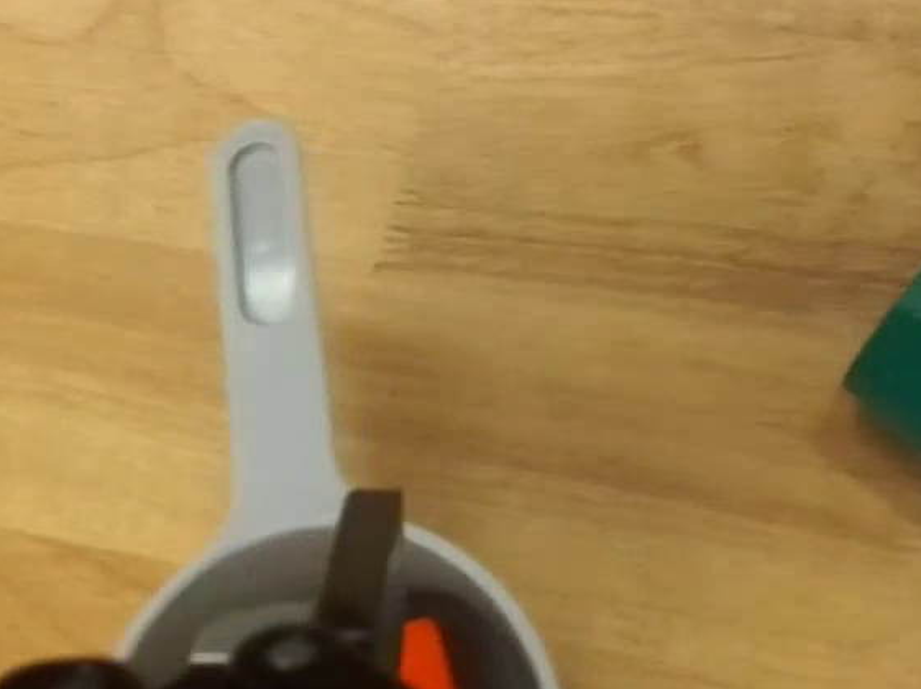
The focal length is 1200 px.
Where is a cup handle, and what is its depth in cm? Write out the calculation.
Pixel: (284, 466)
Opposite edges: (222, 330), (317, 326)
Span in pixels = √((317 - 222)² + (330 - 326)²) = 95 px
Real span ≈ 1.8 cm
Depth = focal length · real span / span in pixels = 1200 · 1.8 / 95 = 22.7 cm
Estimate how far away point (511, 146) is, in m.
0.296
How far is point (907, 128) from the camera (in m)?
0.282
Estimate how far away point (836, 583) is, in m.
0.256
